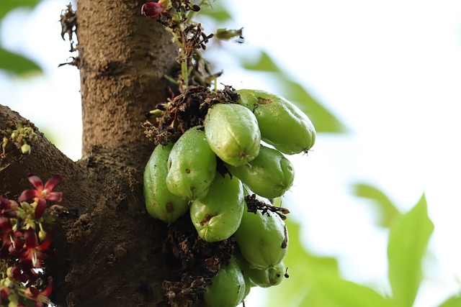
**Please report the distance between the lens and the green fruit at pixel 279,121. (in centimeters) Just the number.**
50.1

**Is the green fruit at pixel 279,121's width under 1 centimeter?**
No

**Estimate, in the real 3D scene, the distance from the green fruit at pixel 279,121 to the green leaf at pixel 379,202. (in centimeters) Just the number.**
27.7

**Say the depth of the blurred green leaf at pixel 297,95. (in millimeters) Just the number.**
746

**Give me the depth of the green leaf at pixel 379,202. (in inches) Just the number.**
29.6

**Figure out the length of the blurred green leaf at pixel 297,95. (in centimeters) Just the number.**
10.5

